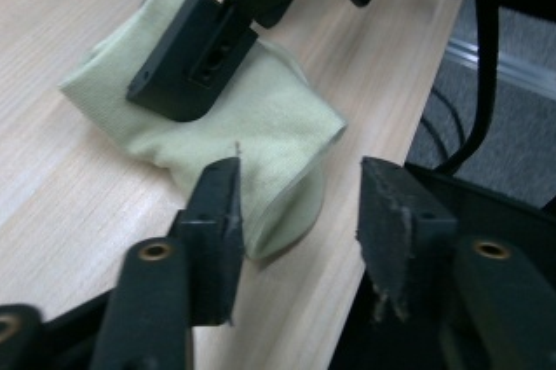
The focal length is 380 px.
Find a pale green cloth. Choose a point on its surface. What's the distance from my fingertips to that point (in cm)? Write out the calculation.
Where the fingertips would meet: pixel (304, 185), depth ≈ 11.4 cm
Pale green cloth: pixel (271, 121), depth ≈ 12.1 cm
Forward = object depth − fingertip depth = 12.1 − 11.4 = 0.7 cm
Right of the fingertips ≈ -1.0 cm
Down from the fingertips ≈ -2.0 cm
Straight-line distance = √(forward² + right² + down²) = √(0.7² + (-1.0)² + (-2.0)²) = 2.3 cm
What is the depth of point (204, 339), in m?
0.11
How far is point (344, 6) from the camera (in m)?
0.18
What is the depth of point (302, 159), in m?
0.11
